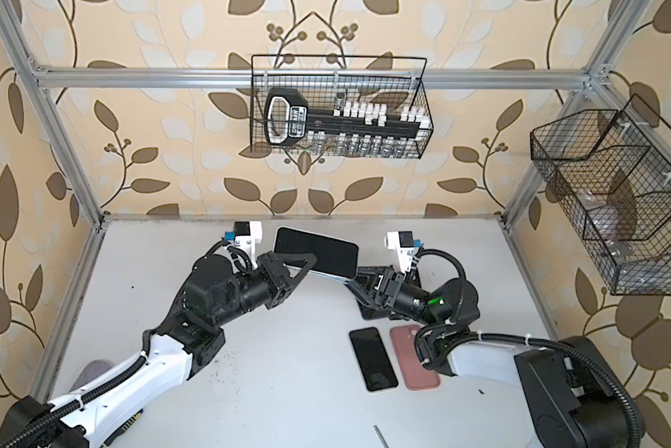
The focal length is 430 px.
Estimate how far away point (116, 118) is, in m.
1.031
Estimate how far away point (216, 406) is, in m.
0.898
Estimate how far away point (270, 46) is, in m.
0.902
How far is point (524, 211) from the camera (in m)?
1.205
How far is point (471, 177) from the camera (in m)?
1.154
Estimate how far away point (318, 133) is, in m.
0.875
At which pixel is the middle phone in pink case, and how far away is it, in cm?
(377, 371), 93.3 cm
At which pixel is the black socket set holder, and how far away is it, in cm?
(288, 121), 85.2 cm
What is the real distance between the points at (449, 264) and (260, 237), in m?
0.309
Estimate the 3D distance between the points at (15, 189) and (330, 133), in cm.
66.8
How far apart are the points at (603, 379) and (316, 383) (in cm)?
53.0
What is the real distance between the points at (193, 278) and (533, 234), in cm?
100.5
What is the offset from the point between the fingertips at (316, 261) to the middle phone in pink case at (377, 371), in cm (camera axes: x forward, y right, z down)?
20.3, 14.9, 23.7
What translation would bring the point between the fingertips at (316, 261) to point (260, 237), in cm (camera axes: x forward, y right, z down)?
-1.1, -9.4, -3.9
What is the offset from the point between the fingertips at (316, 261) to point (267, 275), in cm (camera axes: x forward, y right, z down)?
-6.7, -8.0, 2.3
